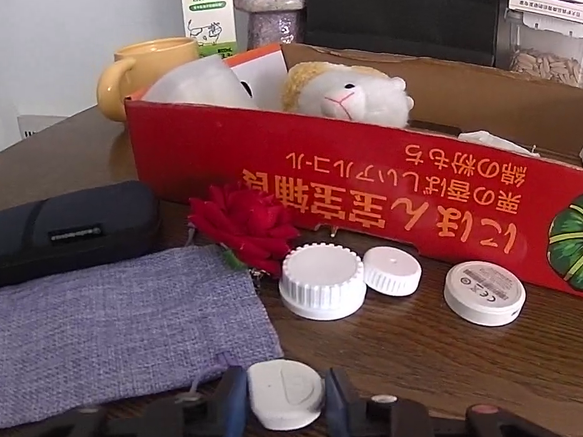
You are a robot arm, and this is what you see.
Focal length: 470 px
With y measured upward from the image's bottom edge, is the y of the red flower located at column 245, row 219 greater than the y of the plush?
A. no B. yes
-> A
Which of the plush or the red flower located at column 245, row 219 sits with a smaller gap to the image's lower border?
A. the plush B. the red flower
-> B
